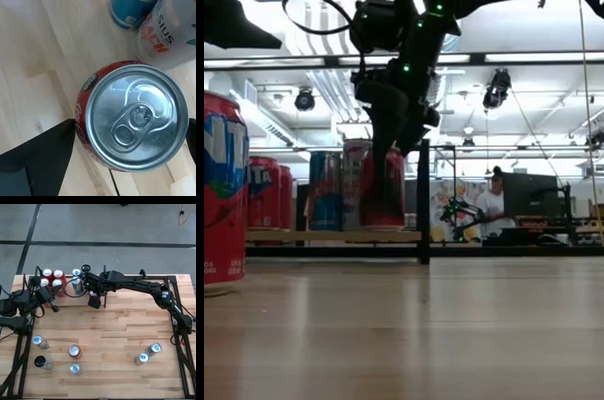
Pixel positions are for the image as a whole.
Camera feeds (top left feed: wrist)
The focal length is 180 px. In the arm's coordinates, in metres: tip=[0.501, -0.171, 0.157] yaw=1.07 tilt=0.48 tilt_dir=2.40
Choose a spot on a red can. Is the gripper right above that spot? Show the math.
Red can: at (131, 123)
Spot straight below the gripper: (133, 127)
Gap right in the picture ≈ -0.005 m
Gap up in the picture ≈ 0.003 m
Picture right, in the arm's axes = (cos(yaw), sin(yaw)) = (cos(1.07), sin(1.07)) = (0.480, 0.877)
Picture up, in the arm's axes = (-sin(yaw), cos(yaw)) = (-0.877, 0.480)
Move = gap right · picture right + gap up · picture up = -0.005 · (0.480, 0.877) + 0.003 · (-0.877, 0.480) = (-0.005, -0.003) m
Target = tip + move = (0.501, -0.171) + (-0.005, -0.003) = (0.496, -0.174) m
Length of the move = √((-0.005)² + (-0.003)²) = 0.006 m
Lined up (within 0.02 m)? 0.006 < 0.02, so yes
